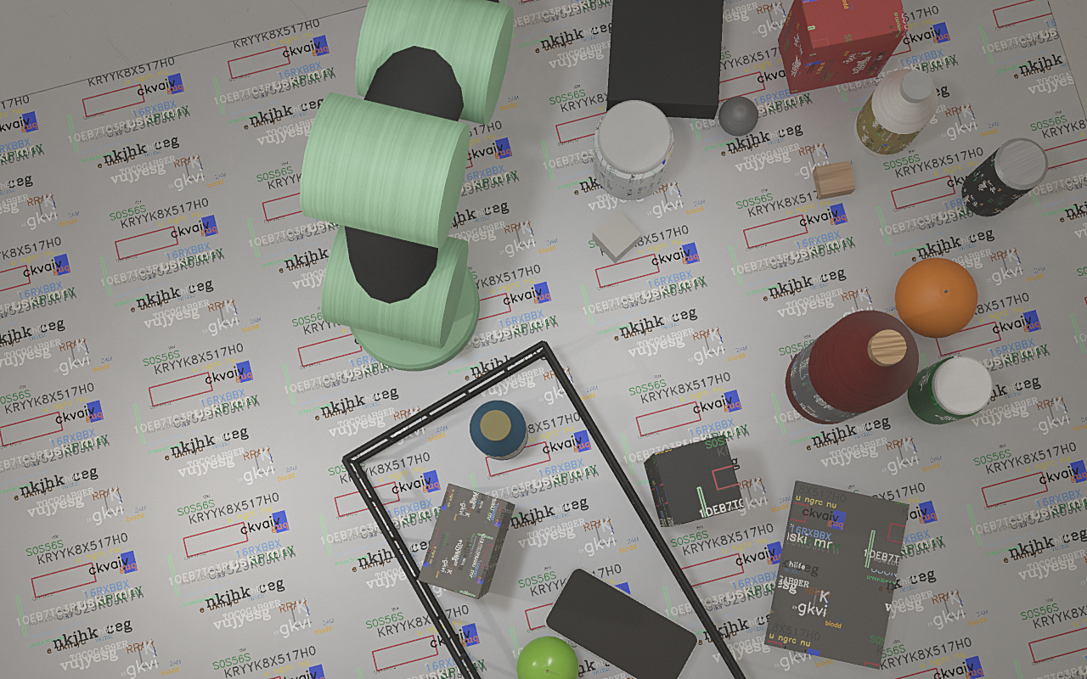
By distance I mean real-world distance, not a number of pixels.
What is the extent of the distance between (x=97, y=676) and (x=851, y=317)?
862mm

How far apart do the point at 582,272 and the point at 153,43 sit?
1146 mm

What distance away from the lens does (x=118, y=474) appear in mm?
1560

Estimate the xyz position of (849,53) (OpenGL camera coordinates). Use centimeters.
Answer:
(31.2, 29.2, -148.8)

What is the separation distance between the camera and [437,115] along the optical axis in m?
1.228

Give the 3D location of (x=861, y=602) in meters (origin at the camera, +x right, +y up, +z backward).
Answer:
(0.329, -0.272, -1.511)

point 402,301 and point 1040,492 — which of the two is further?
point 1040,492

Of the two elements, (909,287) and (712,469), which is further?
(909,287)

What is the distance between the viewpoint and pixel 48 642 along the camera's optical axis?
5.048 feet

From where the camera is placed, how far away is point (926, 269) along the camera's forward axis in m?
1.503

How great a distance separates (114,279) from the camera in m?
1.588

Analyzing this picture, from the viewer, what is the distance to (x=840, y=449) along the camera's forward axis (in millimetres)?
1548

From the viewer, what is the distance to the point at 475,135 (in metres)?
1.601

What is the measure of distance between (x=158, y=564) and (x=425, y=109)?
0.624 metres

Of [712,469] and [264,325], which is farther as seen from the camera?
[264,325]

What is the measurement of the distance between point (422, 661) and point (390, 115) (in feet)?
2.029

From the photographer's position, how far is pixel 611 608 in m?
1.523
